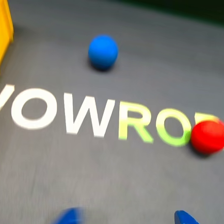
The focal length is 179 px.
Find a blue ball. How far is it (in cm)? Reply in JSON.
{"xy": [103, 51], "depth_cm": 18.3}
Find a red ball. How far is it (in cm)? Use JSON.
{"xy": [209, 136], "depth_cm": 16.7}
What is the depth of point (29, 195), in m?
0.133
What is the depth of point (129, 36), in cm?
24.0
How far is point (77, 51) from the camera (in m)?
0.210
